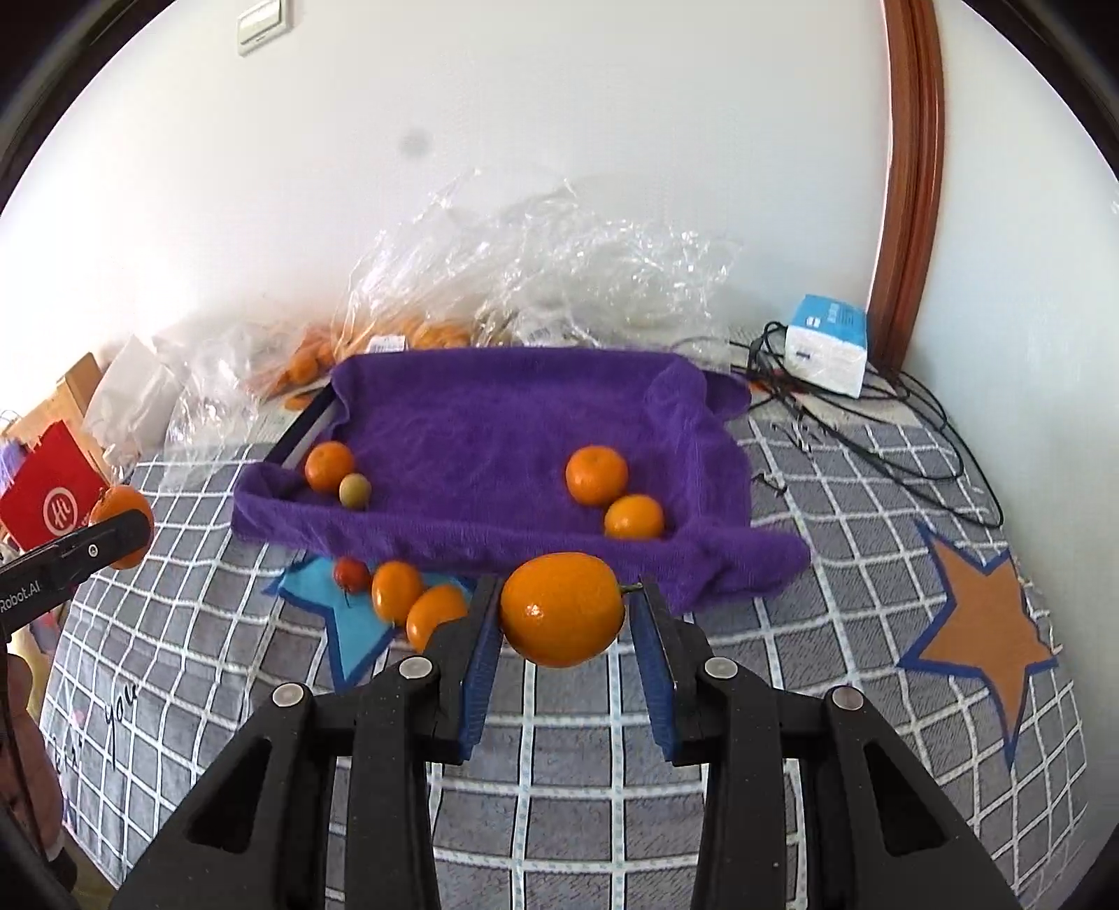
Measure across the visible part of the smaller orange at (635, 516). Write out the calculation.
Physical size ≈ 3.3 cm
Endpoints: (605, 516), (663, 516)
Apparent size = 663 − 605 = 58 px
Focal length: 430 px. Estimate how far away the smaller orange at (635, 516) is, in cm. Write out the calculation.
Distance = focal length × physical size ÷ apparent size = 430 × 3.3 ÷ 58 = 24.5 cm
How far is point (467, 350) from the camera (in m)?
0.377
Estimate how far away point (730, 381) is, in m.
0.344
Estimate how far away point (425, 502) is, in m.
0.287
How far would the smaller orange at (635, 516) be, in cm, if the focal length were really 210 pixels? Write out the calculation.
Distance = focal length × physical size ÷ apparent size = 210 × 3.3 ÷ 58 = 11.9 cm
